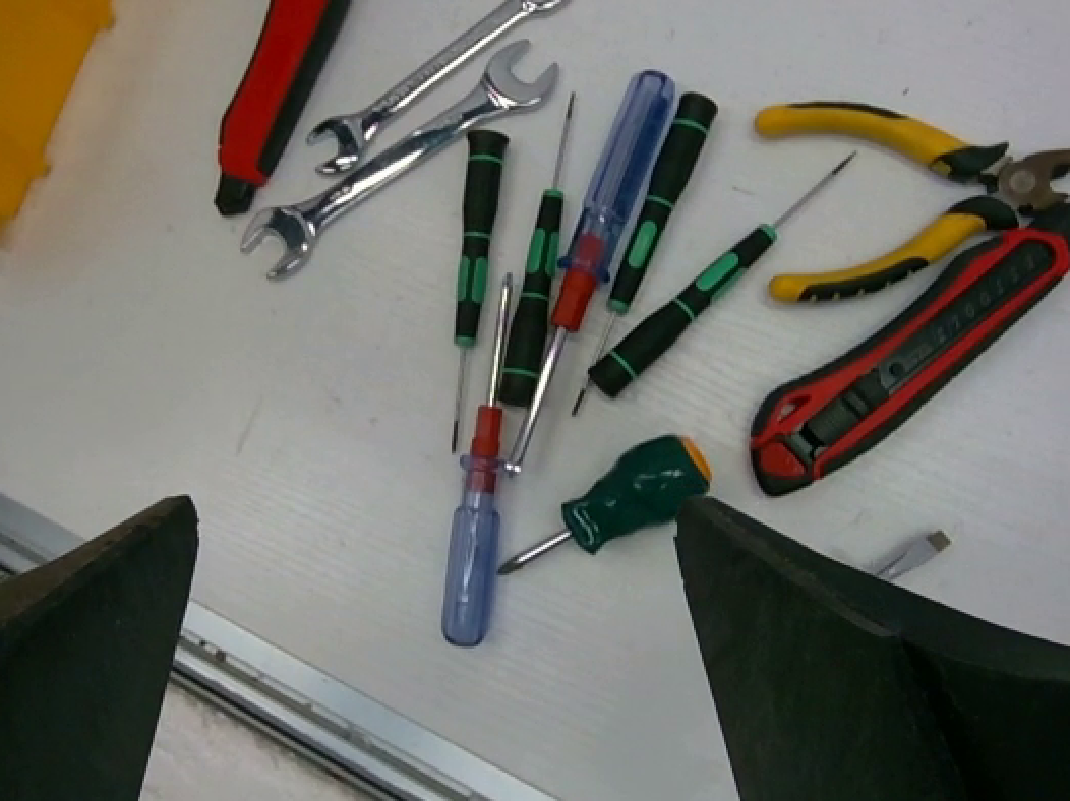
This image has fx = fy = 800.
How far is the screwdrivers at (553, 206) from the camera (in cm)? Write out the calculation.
Real size ≈ 14.5 cm
Endpoints: (514, 404), (575, 99)
Size in pixels = √((575 - 514)² + (404 - 99)²) = 311 px
Depth = focal length × real size / size in pixels = 800 × 14.5 / 311 = 37.3 cm
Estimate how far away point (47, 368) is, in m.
0.417
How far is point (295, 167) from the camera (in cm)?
39.6
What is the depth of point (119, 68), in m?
0.428
